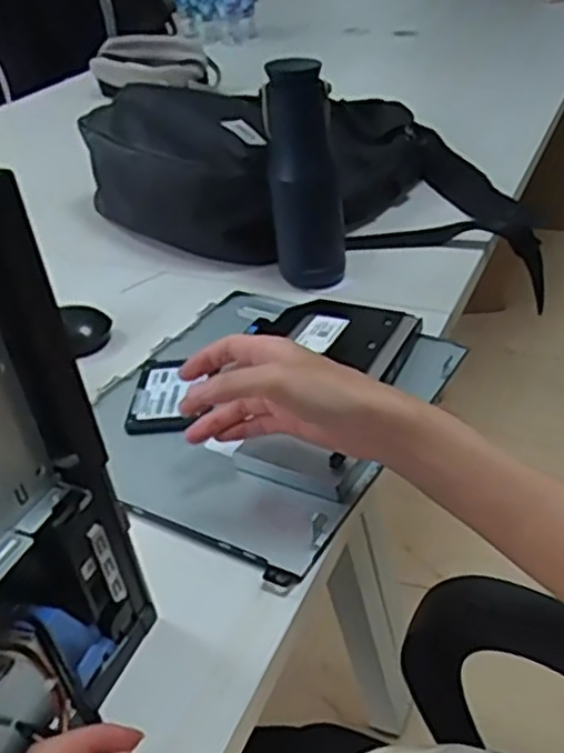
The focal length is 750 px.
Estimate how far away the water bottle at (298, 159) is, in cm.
75.8
